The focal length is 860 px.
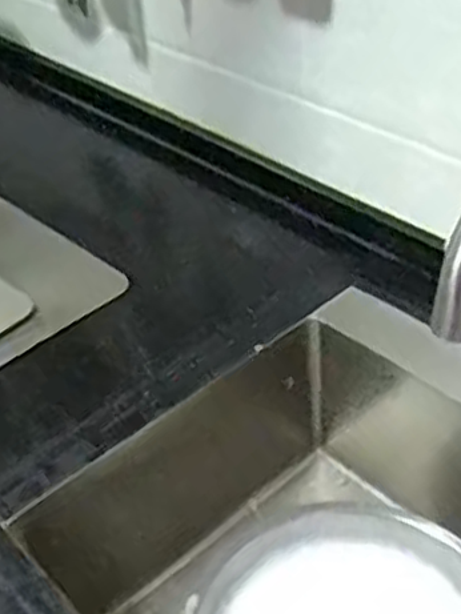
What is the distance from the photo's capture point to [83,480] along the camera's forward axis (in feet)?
2.346

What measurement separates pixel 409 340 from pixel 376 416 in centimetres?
12.4

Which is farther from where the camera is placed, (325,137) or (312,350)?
(325,137)

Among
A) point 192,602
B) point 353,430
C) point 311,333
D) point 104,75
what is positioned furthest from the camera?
point 104,75

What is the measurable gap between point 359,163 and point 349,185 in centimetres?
3.3

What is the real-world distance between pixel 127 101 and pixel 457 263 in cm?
79.0

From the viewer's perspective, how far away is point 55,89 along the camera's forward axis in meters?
1.153

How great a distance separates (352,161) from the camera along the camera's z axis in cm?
99.4

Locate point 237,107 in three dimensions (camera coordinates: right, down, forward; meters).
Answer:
(0.009, -0.239, 1.029)

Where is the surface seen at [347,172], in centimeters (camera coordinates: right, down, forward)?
(13.6, -15.7, 100.4)

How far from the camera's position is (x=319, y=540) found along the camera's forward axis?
0.757m

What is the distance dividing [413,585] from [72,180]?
0.695 m

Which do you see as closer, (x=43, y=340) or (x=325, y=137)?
(x=43, y=340)

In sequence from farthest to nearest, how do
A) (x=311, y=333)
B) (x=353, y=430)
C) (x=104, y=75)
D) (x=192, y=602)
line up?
(x=104, y=75), (x=353, y=430), (x=311, y=333), (x=192, y=602)

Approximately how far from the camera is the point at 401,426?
0.902 metres

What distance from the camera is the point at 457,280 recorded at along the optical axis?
1.363 ft

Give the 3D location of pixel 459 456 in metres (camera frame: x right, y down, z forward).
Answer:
(0.232, 0.151, 0.878)

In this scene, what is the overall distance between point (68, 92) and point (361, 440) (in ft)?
1.983

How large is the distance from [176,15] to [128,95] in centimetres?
14.7

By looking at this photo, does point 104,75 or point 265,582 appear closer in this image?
point 265,582

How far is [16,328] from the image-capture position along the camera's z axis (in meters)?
0.851

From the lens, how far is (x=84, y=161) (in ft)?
3.790

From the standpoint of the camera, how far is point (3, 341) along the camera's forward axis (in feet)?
2.758
